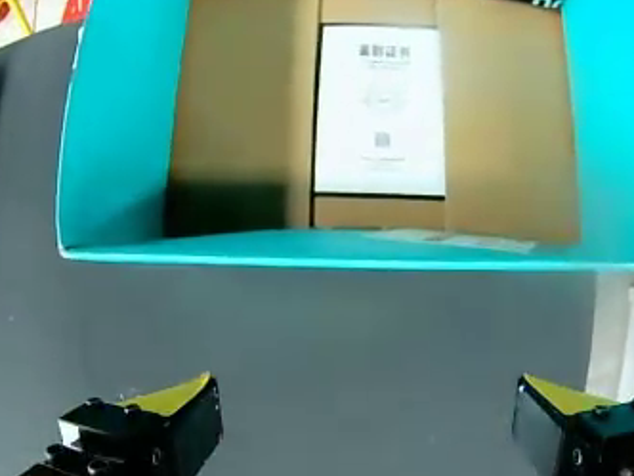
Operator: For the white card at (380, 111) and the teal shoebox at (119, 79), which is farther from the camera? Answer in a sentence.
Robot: The white card is deeper.
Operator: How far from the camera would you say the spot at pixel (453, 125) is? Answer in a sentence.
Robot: It's roughly 0.34 meters from the lens.
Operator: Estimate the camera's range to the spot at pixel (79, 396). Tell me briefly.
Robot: Depth: 0.39 meters.
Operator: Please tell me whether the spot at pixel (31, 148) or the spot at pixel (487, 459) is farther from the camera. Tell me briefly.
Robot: The spot at pixel (31, 148), by depth.
